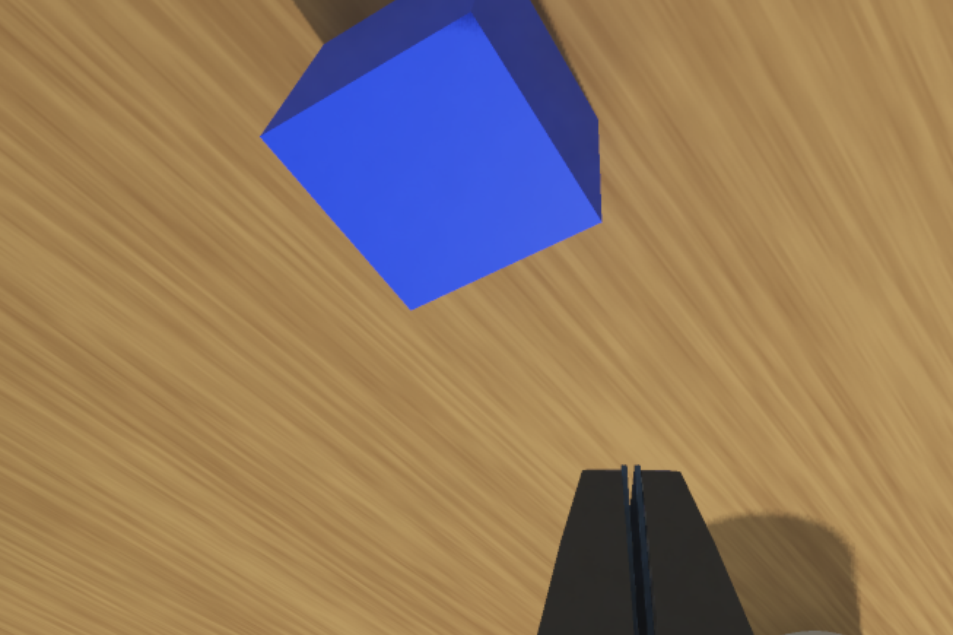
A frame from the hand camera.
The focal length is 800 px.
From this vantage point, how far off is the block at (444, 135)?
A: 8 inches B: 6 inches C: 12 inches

B

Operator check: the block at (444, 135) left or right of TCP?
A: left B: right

A

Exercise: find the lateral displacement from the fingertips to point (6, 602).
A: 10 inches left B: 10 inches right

A

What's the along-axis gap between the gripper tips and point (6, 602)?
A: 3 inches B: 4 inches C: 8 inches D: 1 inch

B

